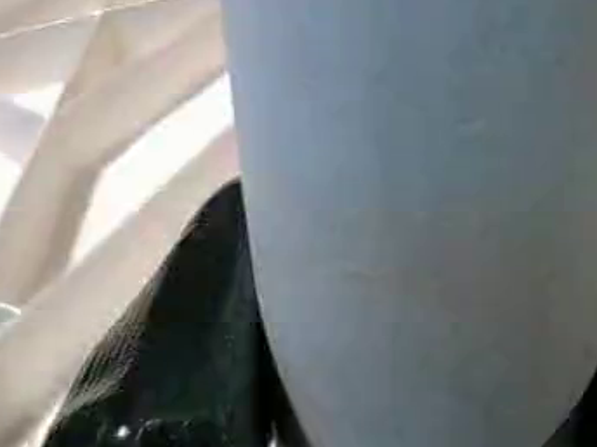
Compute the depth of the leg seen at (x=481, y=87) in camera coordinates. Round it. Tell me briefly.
The z-distance from the camera to the leg seen at (x=481, y=87) is 0.05 m.
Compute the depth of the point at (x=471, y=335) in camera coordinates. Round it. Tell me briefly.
The z-distance from the camera to the point at (x=471, y=335) is 0.06 m.
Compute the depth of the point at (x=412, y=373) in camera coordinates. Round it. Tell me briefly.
The z-distance from the camera to the point at (x=412, y=373) is 0.06 m.
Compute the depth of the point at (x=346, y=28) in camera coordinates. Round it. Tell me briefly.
The z-distance from the camera to the point at (x=346, y=28) is 0.05 m.
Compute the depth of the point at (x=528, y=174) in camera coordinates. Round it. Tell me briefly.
The z-distance from the camera to the point at (x=528, y=174) is 0.05 m.
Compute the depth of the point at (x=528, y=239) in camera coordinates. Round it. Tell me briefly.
The z-distance from the camera to the point at (x=528, y=239) is 0.05 m.
